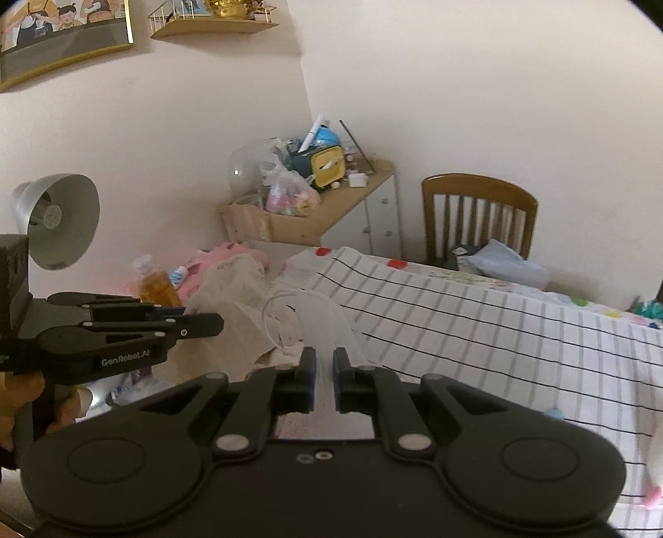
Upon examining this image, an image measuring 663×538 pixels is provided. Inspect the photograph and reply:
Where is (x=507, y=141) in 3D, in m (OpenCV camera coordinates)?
(0.641, -0.497, 0.863)

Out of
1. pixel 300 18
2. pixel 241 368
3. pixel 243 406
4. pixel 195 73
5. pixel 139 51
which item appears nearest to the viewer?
pixel 243 406

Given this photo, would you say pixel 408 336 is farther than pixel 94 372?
Yes

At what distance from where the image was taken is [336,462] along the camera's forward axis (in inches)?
2.05

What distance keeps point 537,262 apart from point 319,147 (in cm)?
96.9

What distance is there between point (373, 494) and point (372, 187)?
1.039 meters

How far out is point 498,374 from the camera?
0.366m

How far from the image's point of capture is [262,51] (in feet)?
2.904

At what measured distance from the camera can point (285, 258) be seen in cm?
74.1

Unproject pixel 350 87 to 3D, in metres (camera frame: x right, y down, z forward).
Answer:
(0.101, -0.774, 1.046)

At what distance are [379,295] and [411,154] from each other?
0.785 m

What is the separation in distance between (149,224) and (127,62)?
1.522ft

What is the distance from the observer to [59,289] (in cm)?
52.4

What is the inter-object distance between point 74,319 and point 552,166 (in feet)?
4.105

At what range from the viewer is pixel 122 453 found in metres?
0.045

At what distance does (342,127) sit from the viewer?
3.805 feet

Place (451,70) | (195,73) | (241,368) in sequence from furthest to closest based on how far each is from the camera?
(451,70)
(195,73)
(241,368)

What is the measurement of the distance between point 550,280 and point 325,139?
1.077m

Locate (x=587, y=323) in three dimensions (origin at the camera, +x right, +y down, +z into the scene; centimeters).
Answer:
(44.5, 7.0, 37.8)

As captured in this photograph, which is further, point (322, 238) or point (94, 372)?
point (322, 238)

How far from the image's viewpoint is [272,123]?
101.9 centimetres

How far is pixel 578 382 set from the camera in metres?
0.307

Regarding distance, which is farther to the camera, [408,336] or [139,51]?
[139,51]
